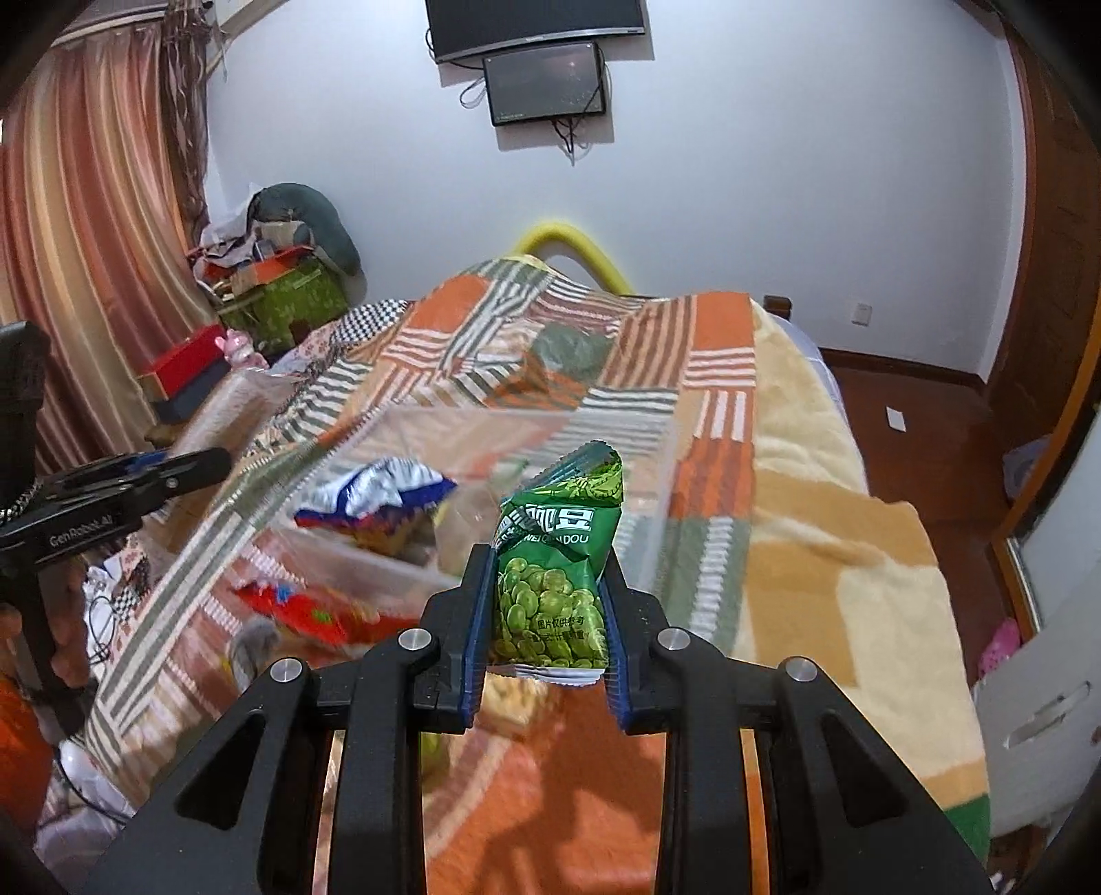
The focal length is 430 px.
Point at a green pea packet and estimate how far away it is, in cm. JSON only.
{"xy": [556, 529], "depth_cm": 10.6}
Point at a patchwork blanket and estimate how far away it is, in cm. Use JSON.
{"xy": [827, 573], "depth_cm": 22.6}
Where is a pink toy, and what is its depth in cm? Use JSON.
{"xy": [239, 349], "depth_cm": 92.0}
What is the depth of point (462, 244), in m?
1.519
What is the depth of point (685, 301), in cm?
67.5
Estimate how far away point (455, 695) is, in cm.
6.4
